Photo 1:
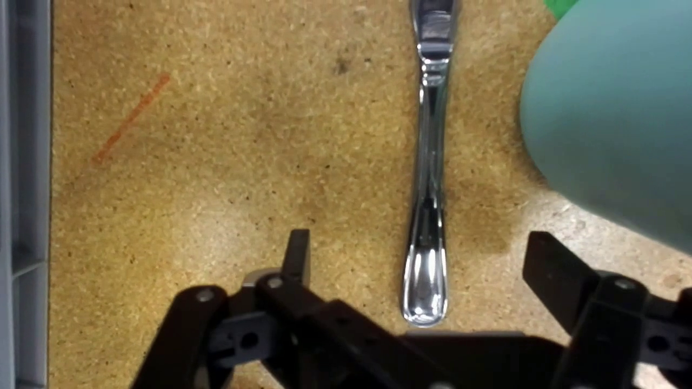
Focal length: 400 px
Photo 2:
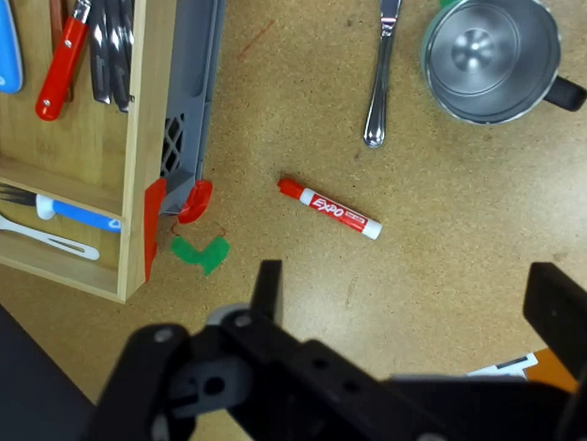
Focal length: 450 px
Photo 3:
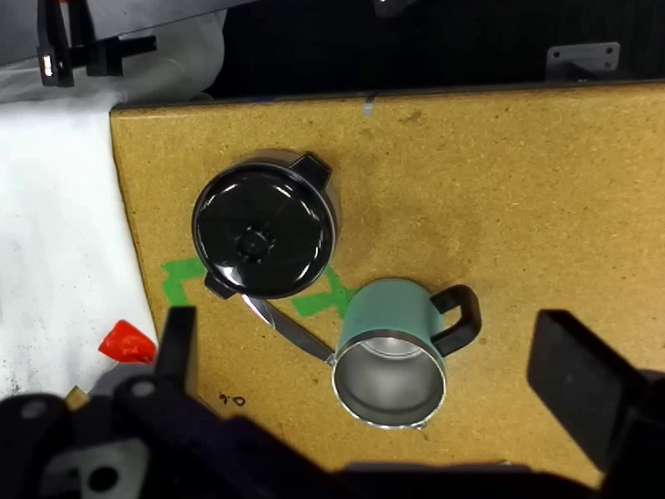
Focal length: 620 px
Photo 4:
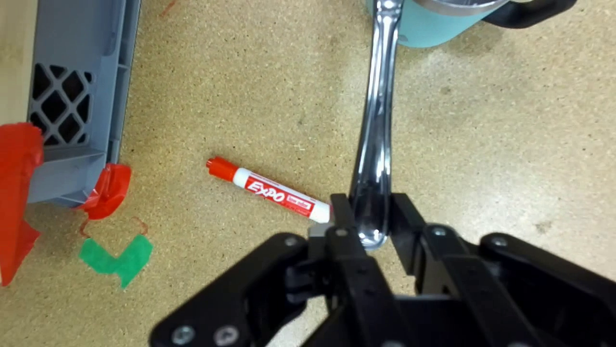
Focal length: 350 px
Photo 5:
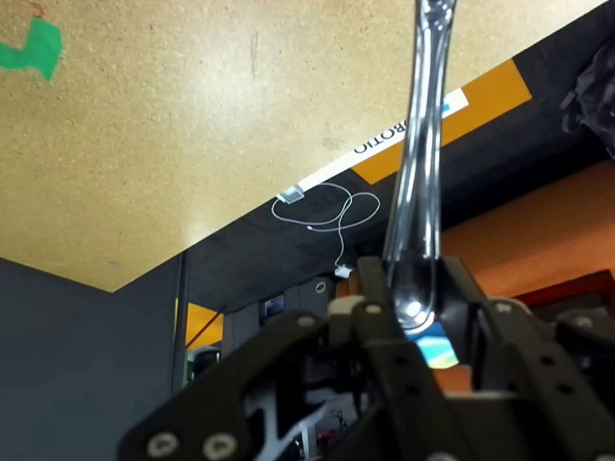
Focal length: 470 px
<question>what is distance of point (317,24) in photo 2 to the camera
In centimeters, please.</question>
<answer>42.7</answer>
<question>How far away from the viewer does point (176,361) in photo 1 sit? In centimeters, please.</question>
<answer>8.4</answer>
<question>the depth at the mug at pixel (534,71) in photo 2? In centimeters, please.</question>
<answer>32.8</answer>
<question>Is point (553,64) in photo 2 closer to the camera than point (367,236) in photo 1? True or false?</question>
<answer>false</answer>
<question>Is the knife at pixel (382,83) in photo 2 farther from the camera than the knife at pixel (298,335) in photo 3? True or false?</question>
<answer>false</answer>
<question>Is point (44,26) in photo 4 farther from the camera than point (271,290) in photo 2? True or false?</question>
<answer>true</answer>
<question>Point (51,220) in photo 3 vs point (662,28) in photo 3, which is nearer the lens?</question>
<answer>point (51,220) in photo 3</answer>
